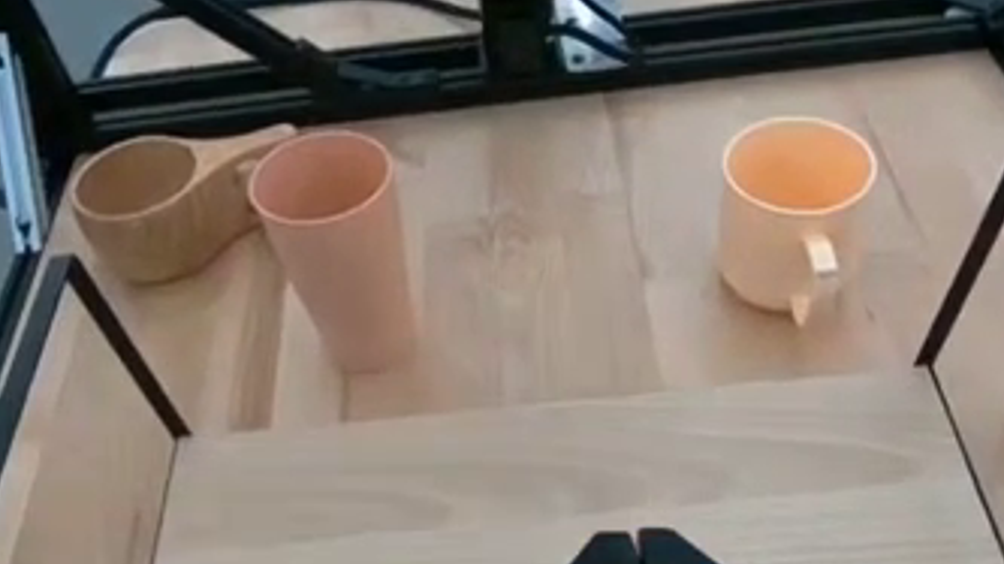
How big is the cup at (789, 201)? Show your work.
Actual size ≈ 11.4 cm
Edge pixels: (759, 307), (813, 118)
Size in pixels = √((813 − 759)² + (307 − 118)²) = 197 px
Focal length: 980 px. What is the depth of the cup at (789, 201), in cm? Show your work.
Depth = focal length × actual size ÷ size in pixels = 980 × 11.4 ÷ 197 = 56.7 cm
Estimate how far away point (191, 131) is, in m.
0.762
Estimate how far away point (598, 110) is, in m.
0.746
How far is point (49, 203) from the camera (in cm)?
72.8
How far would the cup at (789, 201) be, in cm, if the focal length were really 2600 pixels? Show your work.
Depth = focal length × actual size ÷ size in pixels = 2600 × 11.4 ÷ 197 = 150.5 cm
